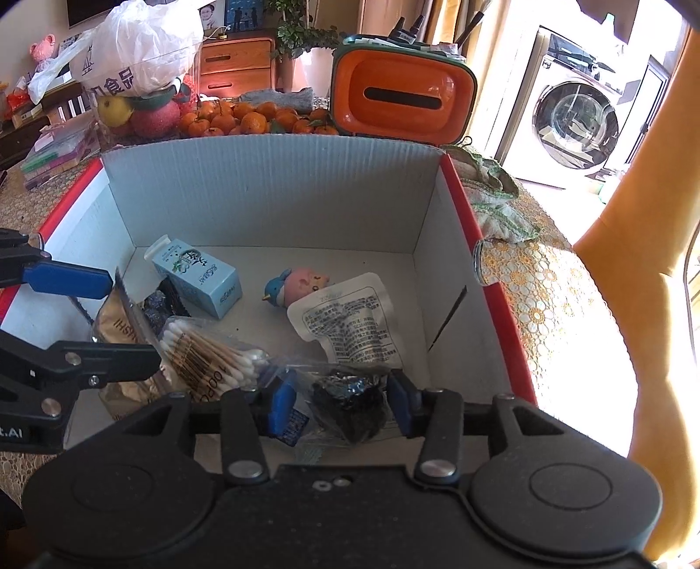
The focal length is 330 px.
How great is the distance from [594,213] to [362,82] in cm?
188.4

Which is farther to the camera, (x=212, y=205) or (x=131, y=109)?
(x=131, y=109)

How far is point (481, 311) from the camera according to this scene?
15.0cm

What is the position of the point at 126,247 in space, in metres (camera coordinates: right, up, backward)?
(-0.204, 0.048, -0.254)

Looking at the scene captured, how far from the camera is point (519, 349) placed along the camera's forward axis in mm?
120

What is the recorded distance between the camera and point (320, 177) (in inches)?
8.99

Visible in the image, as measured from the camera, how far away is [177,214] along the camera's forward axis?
24.7 cm

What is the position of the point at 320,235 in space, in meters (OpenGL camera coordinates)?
(-0.020, 0.054, -0.272)

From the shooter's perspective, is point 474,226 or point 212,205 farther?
point 212,205

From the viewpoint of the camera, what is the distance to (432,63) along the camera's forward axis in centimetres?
31.0

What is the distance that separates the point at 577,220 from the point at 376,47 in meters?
1.659

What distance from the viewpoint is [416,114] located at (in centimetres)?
37.0

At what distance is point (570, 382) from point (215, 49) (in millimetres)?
1685

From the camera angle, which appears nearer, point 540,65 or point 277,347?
point 277,347

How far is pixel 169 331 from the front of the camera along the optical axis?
178 millimetres

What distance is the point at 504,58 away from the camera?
3.114ft

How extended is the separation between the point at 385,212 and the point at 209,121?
360mm

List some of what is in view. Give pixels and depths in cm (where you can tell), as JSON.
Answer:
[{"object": "white plastic bag", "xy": [136, 48]}, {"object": "cotton swab pack", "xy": [210, 355], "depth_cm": 17.6}]
